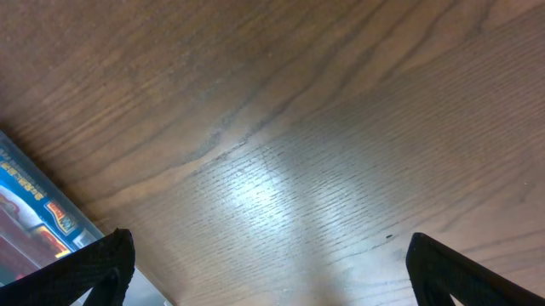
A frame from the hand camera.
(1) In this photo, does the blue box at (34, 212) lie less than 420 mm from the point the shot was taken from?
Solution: Yes.
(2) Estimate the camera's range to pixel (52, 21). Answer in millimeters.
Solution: About 199 mm.
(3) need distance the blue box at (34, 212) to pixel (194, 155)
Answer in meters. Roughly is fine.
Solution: About 0.15 m.
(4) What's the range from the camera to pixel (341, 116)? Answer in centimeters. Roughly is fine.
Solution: About 23 cm.
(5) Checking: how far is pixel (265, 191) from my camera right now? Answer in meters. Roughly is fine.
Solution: About 0.26 m.
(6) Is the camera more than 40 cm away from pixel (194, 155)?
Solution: No.
